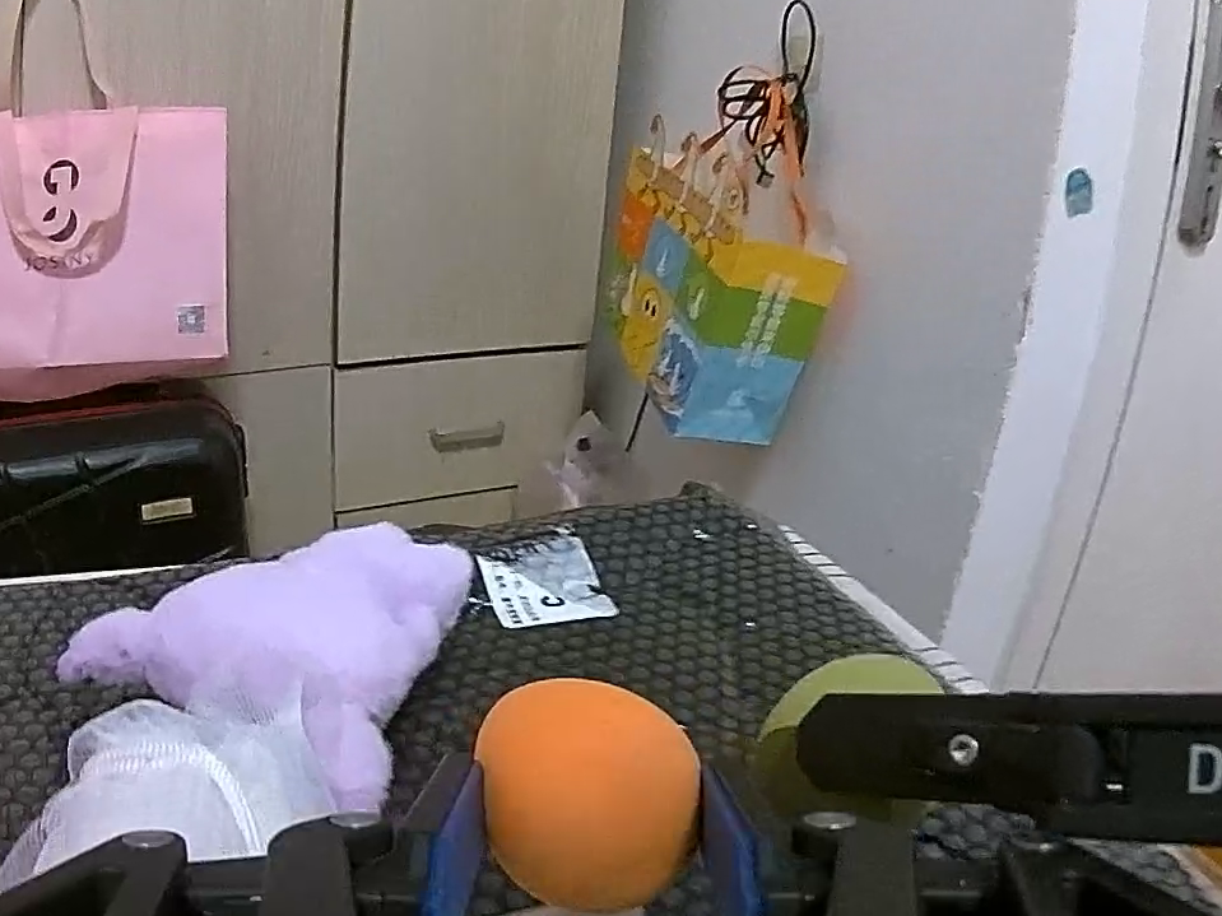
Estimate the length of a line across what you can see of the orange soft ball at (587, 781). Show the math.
True span ≈ 3.7 cm
Opposite edges: (587, 680), (587, 911)
Span in pixels = 911 - 680 = 231 px
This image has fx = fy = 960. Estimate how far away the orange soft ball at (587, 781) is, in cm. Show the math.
Distance = focal length · true span / span in pixels = 960 · 3.7 / 231 = 15.4 cm
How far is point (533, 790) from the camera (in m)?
0.14
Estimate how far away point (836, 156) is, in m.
0.79
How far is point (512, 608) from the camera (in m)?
0.32
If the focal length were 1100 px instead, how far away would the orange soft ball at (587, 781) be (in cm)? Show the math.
Distance = focal length · true span / span in pixels = 1100 · 3.7 / 231 = 17.6 cm
